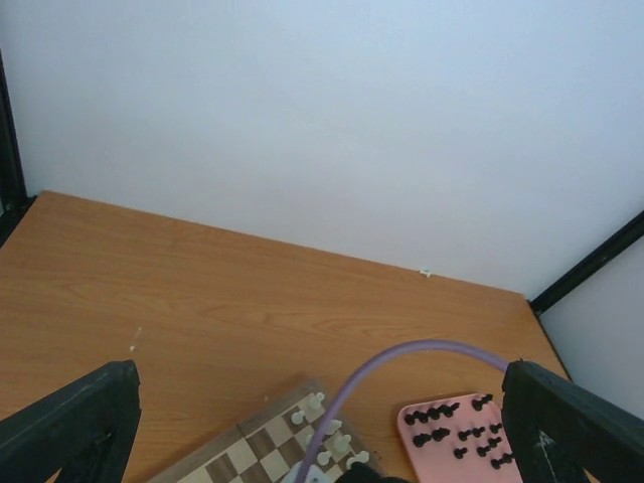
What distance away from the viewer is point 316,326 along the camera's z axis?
0.707 metres

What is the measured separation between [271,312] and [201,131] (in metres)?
0.326

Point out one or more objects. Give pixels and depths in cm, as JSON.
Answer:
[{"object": "pink tray", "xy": [454, 461], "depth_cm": 61.6}, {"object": "board", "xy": [232, 455], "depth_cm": 48.7}]

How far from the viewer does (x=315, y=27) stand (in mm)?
543

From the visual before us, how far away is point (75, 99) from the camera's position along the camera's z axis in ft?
1.926

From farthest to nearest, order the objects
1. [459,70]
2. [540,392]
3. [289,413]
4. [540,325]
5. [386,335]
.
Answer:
[540,325] → [386,335] → [459,70] → [289,413] → [540,392]

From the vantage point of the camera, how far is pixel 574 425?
0.227 ft

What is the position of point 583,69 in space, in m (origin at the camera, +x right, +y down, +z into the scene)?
(0.416, -0.273, 0.612)

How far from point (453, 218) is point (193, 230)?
52.6 cm

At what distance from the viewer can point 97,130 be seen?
2.048 feet

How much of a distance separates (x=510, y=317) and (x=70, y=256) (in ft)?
3.039

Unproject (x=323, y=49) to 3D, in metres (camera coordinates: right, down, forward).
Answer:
(0.008, -0.279, 0.564)

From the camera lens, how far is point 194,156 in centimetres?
67.1

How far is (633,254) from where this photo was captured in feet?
2.841

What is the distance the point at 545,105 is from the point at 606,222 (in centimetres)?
38.0

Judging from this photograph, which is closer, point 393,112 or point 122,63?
point 122,63

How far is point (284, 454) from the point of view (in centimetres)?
51.0

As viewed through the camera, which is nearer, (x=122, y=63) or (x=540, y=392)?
(x=540, y=392)
